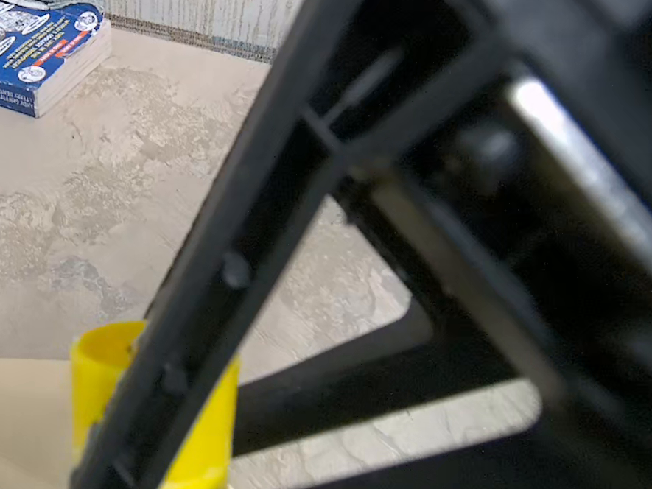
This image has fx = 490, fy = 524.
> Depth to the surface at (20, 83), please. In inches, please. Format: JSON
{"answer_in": 13}
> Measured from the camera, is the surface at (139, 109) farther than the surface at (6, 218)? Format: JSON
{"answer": true}
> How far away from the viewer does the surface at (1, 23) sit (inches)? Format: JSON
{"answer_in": 15}
